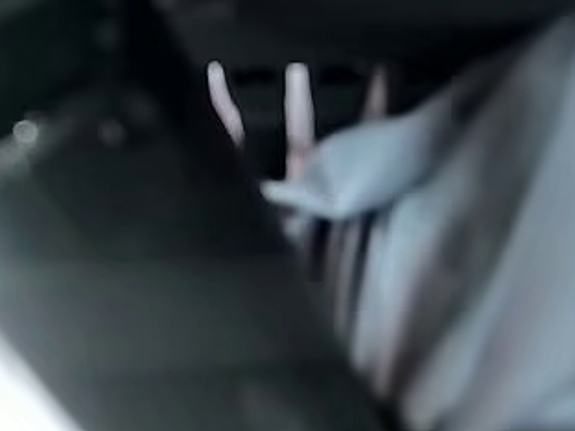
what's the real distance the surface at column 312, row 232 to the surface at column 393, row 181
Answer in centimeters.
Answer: 1.8 cm
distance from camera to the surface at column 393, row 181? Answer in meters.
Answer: 0.100 m
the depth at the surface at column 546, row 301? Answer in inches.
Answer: 3.8 in
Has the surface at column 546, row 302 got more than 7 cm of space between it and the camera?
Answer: Yep
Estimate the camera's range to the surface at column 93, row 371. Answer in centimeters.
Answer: 7.3 cm
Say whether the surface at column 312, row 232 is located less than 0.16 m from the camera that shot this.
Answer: Yep
